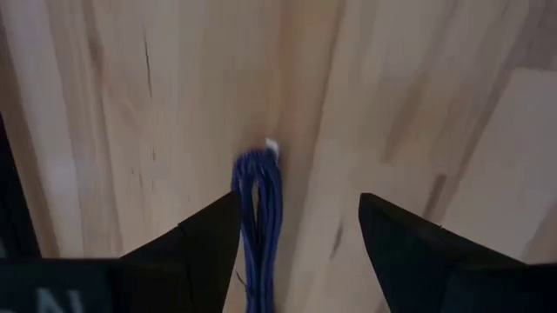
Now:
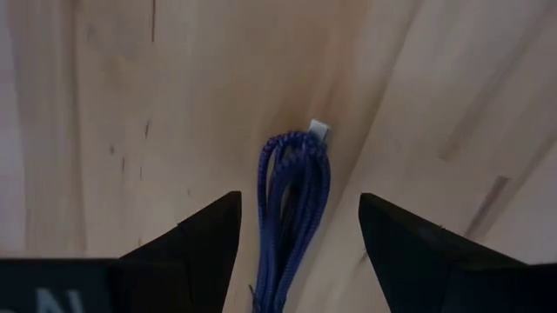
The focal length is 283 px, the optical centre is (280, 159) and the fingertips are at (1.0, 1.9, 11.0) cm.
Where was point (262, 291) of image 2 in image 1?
[249, 281]
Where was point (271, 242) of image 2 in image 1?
[247, 238]
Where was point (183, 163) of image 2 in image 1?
[181, 176]
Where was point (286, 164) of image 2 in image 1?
[250, 178]
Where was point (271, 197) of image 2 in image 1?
[243, 203]
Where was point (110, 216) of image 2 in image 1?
[136, 222]
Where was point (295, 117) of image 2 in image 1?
[256, 136]
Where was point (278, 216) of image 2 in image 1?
[252, 216]
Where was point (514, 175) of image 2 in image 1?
[451, 171]
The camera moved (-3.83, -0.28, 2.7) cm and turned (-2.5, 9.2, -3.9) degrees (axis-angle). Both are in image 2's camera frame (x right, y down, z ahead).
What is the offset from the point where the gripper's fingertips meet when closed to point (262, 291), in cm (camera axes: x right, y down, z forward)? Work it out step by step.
Match in image 1: (249, 281)
Lens distortion: small
Corrected for the turn = (249, 281) rotated by (2.5, -9.2, 3.9) degrees = (195, 266)
Parallax in x = 195 - 262 = -67 px
Pixels from centre = 195 - 280 = -85 px
Depth = (focal length * move right - pixels from centre * move ahead) / parallax = (283 * (-3.83) - (-85) * 2.7) / (-67) = (-1083.89 - (-229.5)) / (-67) = -854.39 / (-67) = 12.8 cm
Right of the camera = (x - centre x) * depth / focal length = (262 - 280) * 12.8 / 283 = -0.8 cm
Down from the camera = (y - centre y) * depth / focal length = (291 - 159) * 12.8 / 283 = 6.0 cm
Offset = (right, down, depth) - fingertips = (-0.8, 6.0, 12.8) - (1.0, 1.9, 11.0) = (-1.8, 4.1, 1.8) cm
Between the fingers? no
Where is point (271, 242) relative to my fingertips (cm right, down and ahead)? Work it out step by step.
Match in image 1: (247, 238)
Lens distortion: small
Corrected for the turn = (247, 238) rotated by (2.5, -9.2, 3.9) degrees = (195, 223)
Parallax in x = 195 - 271 = -76 px
Pixels from centre = 195 - 280 = -85 px
Depth = (focal length * move right - pixels from centre * move ahead) / parallax = (283 * (-3.83) - (-85) * 2.7) / (-76) = (-1083.89 - (-229.5)) / (-76) = -854.39 / (-76) = 11.2 cm
Right of the camera = (x - centre x) * depth / focal length = (271 - 280) * 11.2 / 283 = -0.4 cm
Down from the camera = (y - centre y) * depth / focal length = (242 - 159) * 11.2 / 283 = 3.3 cm
Offset = (right, down, depth) - fingertips = (-0.4, 3.3, 11.2) - (1.0, 1.9, 11.0) = (-1.4, 1.4, 0.2) cm
Between the fingers? maybe
